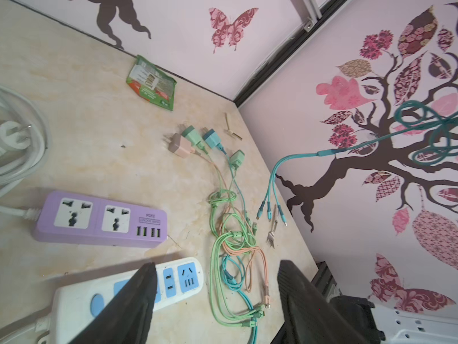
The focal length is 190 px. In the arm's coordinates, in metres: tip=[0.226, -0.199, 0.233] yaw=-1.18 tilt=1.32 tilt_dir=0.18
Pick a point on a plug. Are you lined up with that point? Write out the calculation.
Plug: pixel (179, 147)
Going straight down, the gripper lands at: (87, 327)
Offset right in the image ≈ 0.058 m
Offset up in the image ≈ 0.303 m
Image right, in the arm's axes = (cos(yaw), sin(yaw)) = (cos(-1.18), sin(-1.18)) = (0.381, -0.925)
Image up, in the arm's axes = (-sin(yaw), cos(yaw)) = (0.925, 0.381)
Move = offset right × image right + offset up × image up = 0.058 × (0.381, -0.925) + 0.303 × (0.925, 0.381) = (0.302, 0.062) m
Goal = tip + move = (0.226, -0.199) + (0.302, 0.062) = (0.528, -0.137) m
Distance to move = √(0.302² + 0.062²) = 0.308 m
Lined up (within 0.02 m)? 0.308 ≥ 0.02, so no
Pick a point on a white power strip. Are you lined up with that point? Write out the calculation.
White power strip: pixel (80, 300)
Going straight down, the gripper lands at: (87, 327)
Offset right in the image ≈ -0.022 m
Offset up in the image ≈ 0.017 m
Image right, in the arm's axes = (cos(yaw), sin(yaw)) = (cos(-1.18), sin(-1.18)) = (0.381, -0.925)
Image up, in the arm's axes = (-sin(yaw), cos(yaw)) = (0.925, 0.381)
Move = offset right × image right + offset up × image up = -0.022 × (0.381, -0.925) + 0.017 × (0.925, 0.381) = (0.007, 0.027) m
Goal = tip + move = (0.226, -0.199) + (0.007, 0.027) = (0.233, -0.172) m
Distance to move = √(0.007² + 0.027²) = 0.028 m
Lined up (within 0.02 m)? 0.028 ≥ 0.02, so no
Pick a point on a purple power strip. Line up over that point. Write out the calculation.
Purple power strip: pixel (78, 219)
Going straight down, the gripper lands at: (87, 327)
Offset right in the image ≈ -0.059 m
Offset up in the image ≈ 0.091 m
Image right, in the arm's axes = (cos(yaw), sin(yaw)) = (cos(-1.18), sin(-1.18)) = (0.381, -0.925)
Image up, in the arm's axes = (-sin(yaw), cos(yaw)) = (0.925, 0.381)
Move = offset right × image right + offset up × image up = -0.059 × (0.381, -0.925) + 0.091 × (0.925, 0.381) = (0.062, 0.089) m
Goal = tip + move = (0.226, -0.199) + (0.062, 0.089) = (0.288, -0.110) m
Distance to move = √(0.062² + 0.089²) = 0.108 m
Lined up already (within 0.02 m)? 0.108 ≥ 0.02, so no
